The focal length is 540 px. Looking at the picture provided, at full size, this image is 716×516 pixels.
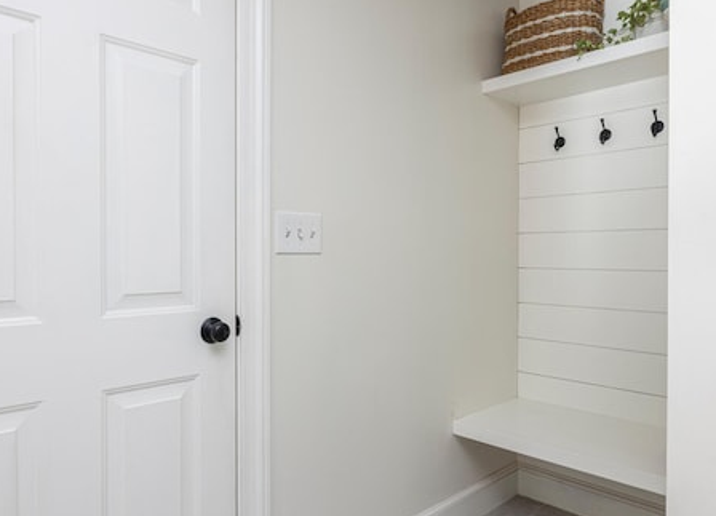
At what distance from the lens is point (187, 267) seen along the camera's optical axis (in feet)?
4.40

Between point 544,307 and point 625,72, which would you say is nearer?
point 625,72

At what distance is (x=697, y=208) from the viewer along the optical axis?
1241 mm

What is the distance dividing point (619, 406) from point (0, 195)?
2.26 m

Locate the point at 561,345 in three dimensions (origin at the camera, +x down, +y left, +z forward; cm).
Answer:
(39, -89, 239)

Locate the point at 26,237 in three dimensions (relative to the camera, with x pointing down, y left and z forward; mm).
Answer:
(-43, 687, 1081)

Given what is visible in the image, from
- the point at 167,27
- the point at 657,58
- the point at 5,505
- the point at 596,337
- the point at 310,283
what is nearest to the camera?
the point at 5,505

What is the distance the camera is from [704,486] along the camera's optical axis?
1209 millimetres

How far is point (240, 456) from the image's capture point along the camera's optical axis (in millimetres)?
1442

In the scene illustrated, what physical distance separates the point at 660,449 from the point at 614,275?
2.26ft

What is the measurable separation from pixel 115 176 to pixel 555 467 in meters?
2.15

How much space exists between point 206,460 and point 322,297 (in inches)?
22.3

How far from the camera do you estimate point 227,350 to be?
1426 mm

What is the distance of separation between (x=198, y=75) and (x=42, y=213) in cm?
52

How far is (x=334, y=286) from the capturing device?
1681 millimetres

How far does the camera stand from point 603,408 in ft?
7.43

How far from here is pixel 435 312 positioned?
2064 mm

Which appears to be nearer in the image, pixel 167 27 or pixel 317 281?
pixel 167 27

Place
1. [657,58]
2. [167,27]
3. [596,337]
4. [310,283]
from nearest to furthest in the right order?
[167,27] < [310,283] < [657,58] < [596,337]

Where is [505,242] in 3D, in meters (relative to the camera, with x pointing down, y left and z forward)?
(-0.07, -0.66, 2.44)

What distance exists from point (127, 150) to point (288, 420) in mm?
860

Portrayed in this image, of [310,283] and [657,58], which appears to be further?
[657,58]

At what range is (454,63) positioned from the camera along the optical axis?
7.09ft
